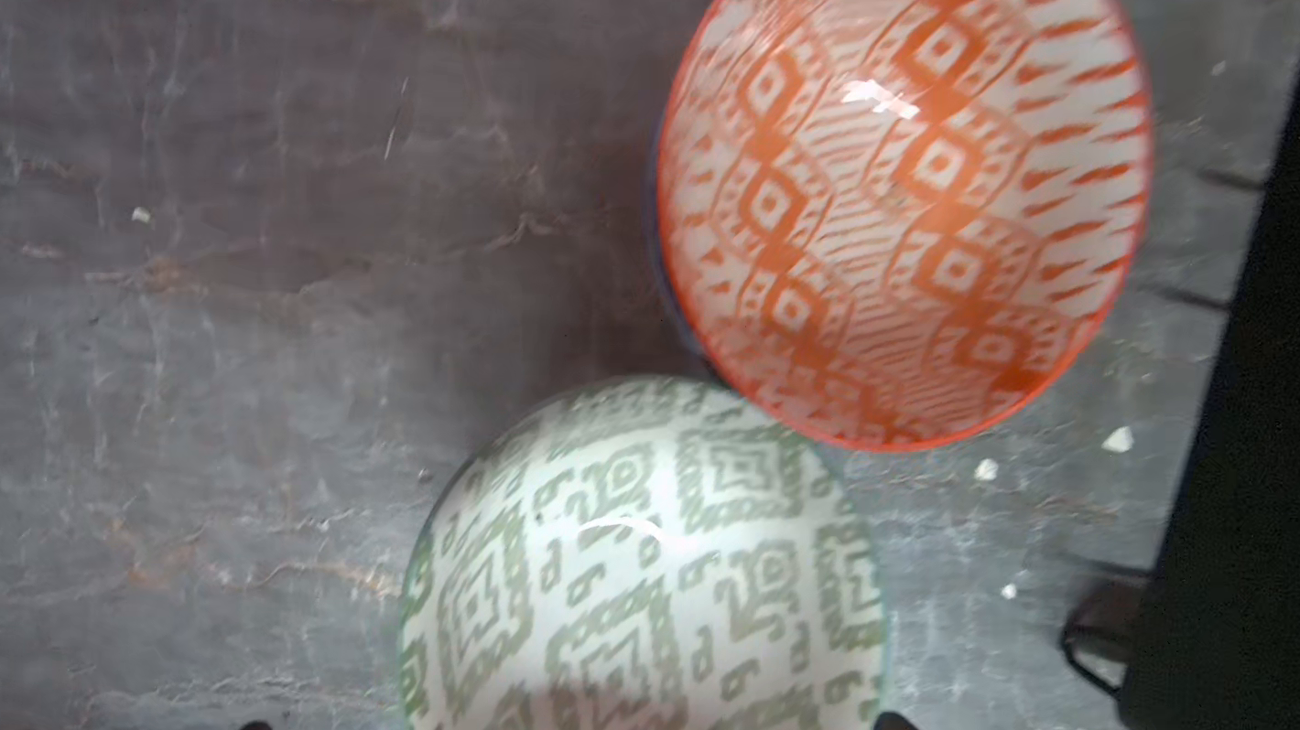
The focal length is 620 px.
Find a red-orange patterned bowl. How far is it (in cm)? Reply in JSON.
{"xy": [903, 169], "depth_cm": 18.5}
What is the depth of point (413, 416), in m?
0.22
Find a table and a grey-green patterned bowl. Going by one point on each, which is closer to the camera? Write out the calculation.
Table: pixel (81, 332), depth ≈ 21.4 cm
Grey-green patterned bowl: pixel (642, 645), depth ≈ 17.0 cm
Depths: 17.0 < 21.4
Closer to the camera: grey-green patterned bowl
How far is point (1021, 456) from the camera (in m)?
0.22
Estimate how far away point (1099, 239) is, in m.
0.15
